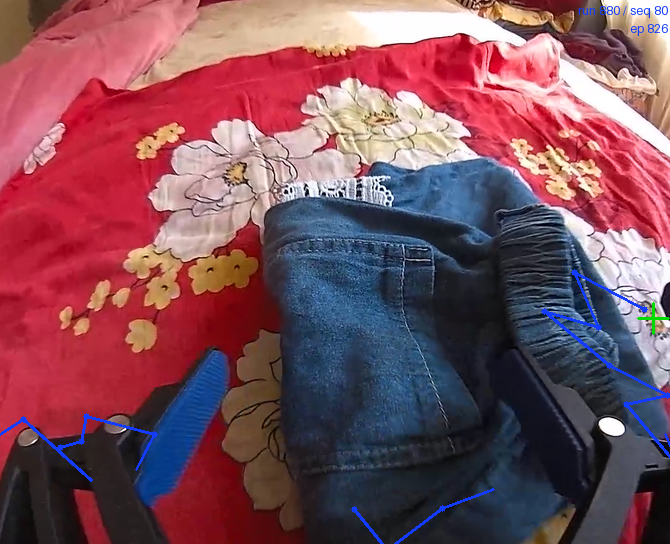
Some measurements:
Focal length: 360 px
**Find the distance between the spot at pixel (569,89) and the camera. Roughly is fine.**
~0.38 m

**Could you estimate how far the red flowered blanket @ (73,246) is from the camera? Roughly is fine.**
~0.23 m

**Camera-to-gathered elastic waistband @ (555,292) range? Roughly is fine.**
~0.13 m

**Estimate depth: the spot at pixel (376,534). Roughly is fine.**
~0.09 m

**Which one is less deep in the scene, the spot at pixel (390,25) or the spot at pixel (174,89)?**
the spot at pixel (174,89)

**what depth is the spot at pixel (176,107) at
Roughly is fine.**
~0.34 m

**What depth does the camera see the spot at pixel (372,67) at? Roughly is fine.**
~0.35 m

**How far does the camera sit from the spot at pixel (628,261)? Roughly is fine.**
~0.19 m

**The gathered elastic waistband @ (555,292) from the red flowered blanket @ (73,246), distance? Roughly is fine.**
~0.31 m

